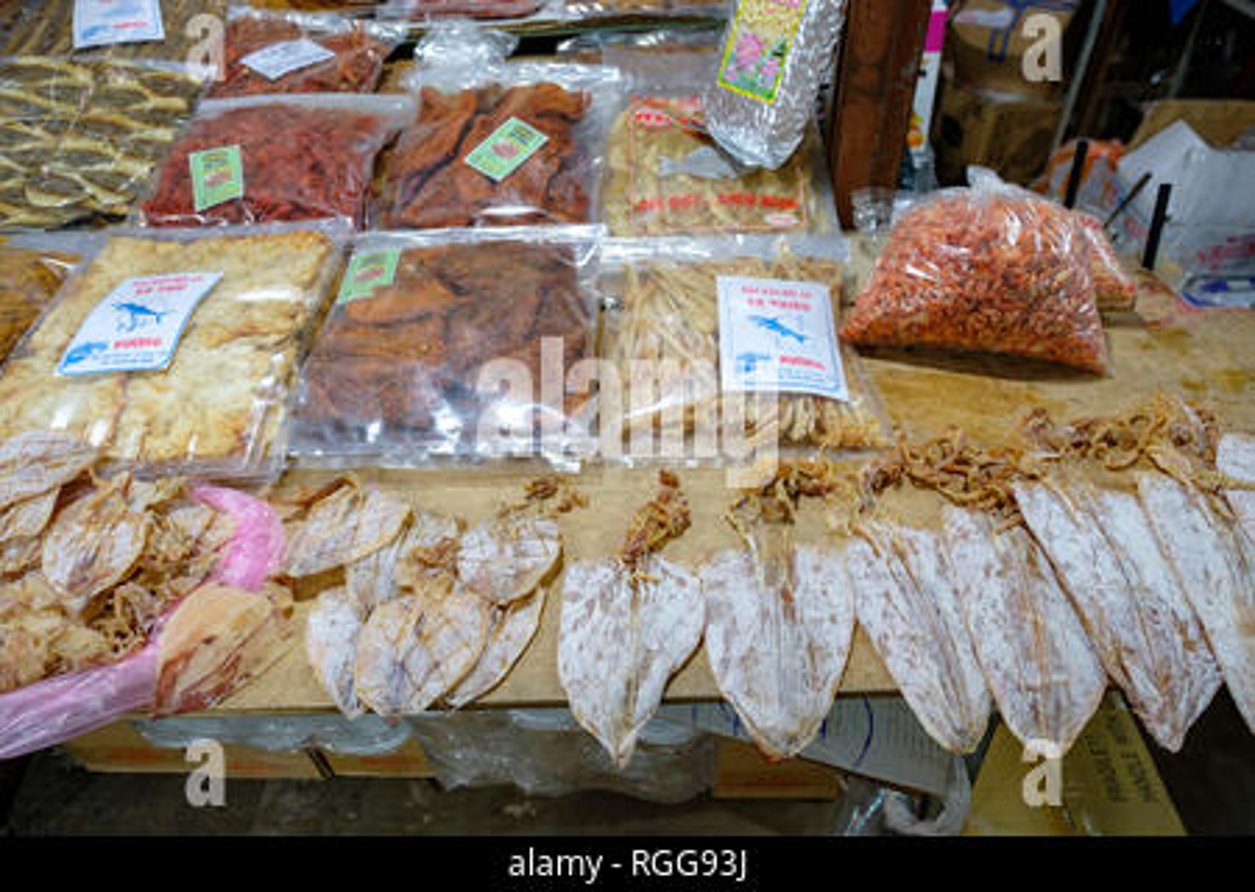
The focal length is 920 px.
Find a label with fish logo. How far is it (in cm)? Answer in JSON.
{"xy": [138, 324], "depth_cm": 93.4}
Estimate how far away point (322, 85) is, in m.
1.272
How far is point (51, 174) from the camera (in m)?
1.152
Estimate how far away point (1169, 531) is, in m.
0.786
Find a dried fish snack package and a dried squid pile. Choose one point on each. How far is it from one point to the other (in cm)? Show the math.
Dried fish snack package: at (455, 352), depth ~ 92.9 cm
Dried squid pile: at (419, 595), depth ~ 75.9 cm
Difference in the image plane ~ 21.8 cm
Depth difference = 92.9 - 75.9 = 17.0 cm
Straight-line distance = sqrt(difference in the image plane**2 + depth difference**2) = sqrt(21.8**2 + 17.0**2) = 27.6 cm
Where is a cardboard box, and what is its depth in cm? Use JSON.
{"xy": [1086, 787], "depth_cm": 94.9}
